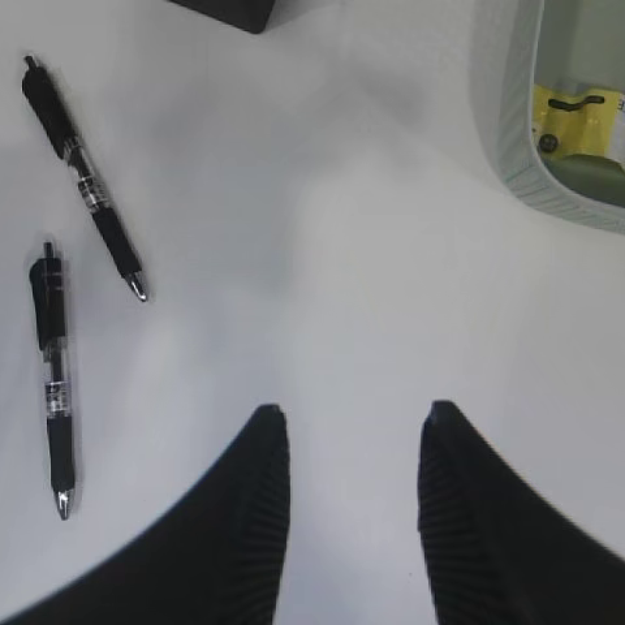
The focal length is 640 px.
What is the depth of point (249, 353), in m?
0.355
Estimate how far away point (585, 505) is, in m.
0.361
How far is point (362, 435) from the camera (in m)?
0.356
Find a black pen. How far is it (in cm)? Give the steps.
Position in the image: (46, 272)
Opposite edges: (44, 245), (61, 517)
Apparent span = √((61 − 44)² + (517 − 245)²) = 273 px
True span ≈ 14.5 cm
Depth = focal length × true span ÷ apparent span = 640 × 14.5 ÷ 273 = 34.0 cm
